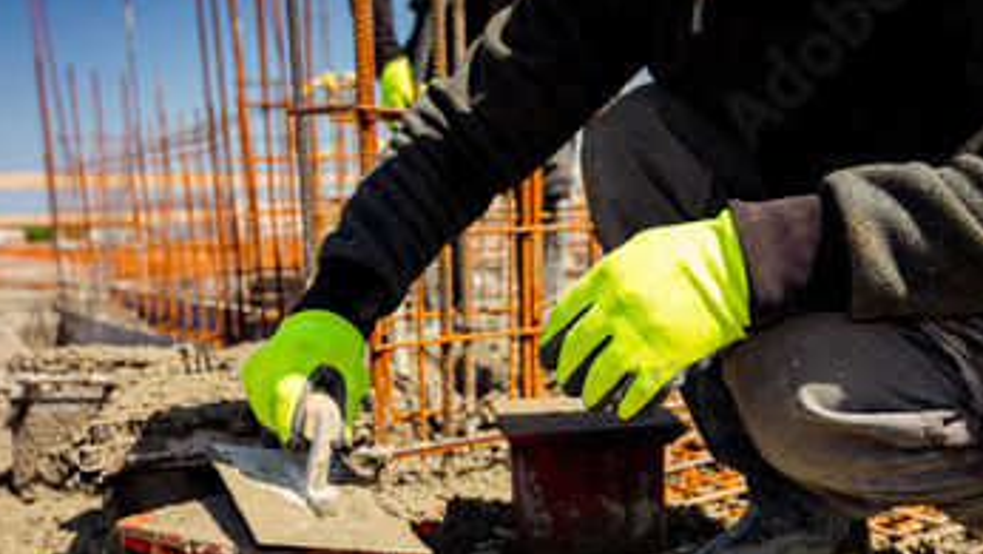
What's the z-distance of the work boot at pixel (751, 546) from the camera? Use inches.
Around 46.0 inches
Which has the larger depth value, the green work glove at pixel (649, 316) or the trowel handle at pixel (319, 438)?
The trowel handle
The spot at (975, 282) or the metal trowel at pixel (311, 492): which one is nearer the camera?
The spot at (975, 282)
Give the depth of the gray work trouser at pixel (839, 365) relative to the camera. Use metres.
Around 0.927 metres
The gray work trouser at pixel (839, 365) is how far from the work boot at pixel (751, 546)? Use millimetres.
Around 297 millimetres
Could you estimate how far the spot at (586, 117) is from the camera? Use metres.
Around 1.194 metres
